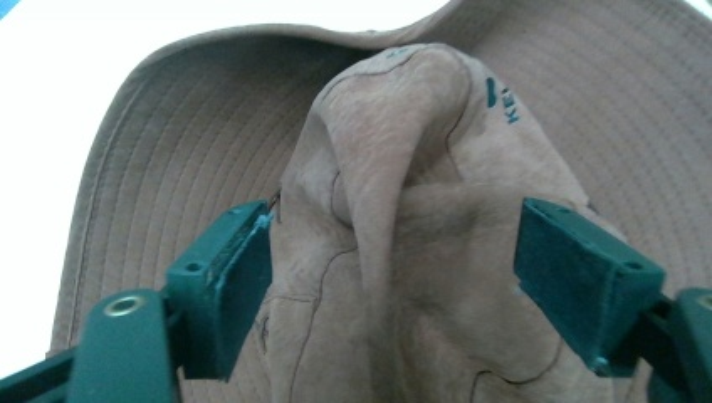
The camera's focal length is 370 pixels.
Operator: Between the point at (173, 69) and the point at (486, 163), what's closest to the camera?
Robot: the point at (486, 163)
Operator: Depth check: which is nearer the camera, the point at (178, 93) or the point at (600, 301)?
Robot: the point at (600, 301)
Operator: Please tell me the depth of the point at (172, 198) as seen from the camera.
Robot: ~7.5 in
